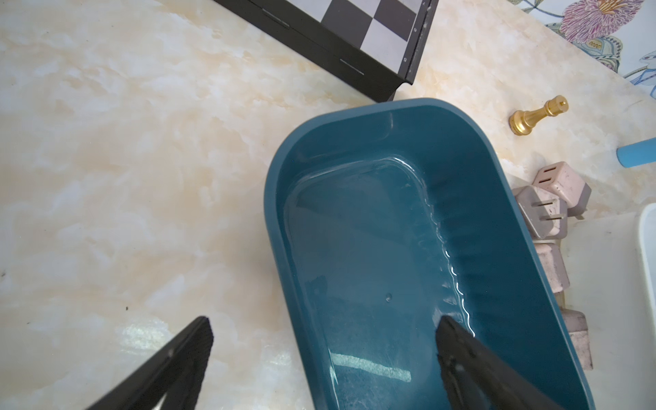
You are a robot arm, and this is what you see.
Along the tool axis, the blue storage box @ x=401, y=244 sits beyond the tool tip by 96mm.
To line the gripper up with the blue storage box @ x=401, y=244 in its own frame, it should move 65mm to the right and 31mm down.
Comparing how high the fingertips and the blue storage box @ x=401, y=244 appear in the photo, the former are lower.
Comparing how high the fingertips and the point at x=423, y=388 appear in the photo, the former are higher.
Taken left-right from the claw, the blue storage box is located 65mm to the right.
